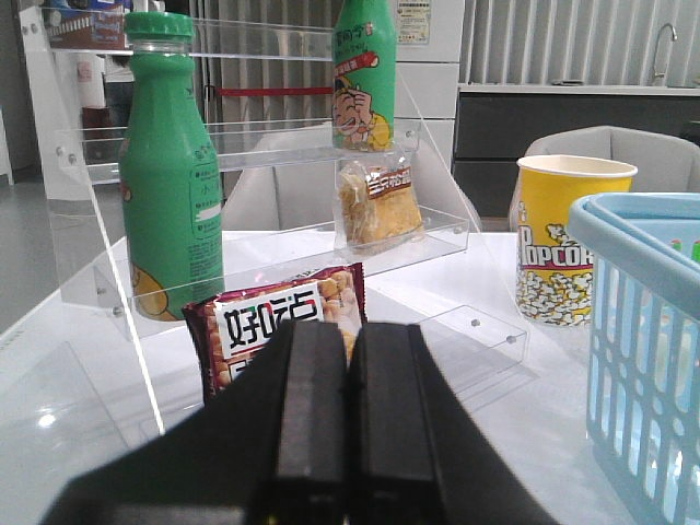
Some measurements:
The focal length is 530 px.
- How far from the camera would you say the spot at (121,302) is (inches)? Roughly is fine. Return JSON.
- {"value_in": 14}
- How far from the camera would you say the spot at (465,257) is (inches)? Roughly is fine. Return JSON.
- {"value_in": 33}
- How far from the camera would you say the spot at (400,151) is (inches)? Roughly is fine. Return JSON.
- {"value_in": 22}
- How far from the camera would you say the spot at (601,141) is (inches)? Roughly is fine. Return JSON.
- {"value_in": 44}
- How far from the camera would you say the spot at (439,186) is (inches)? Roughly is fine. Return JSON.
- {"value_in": 42}
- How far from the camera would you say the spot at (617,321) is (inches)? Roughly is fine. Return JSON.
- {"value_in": 14}
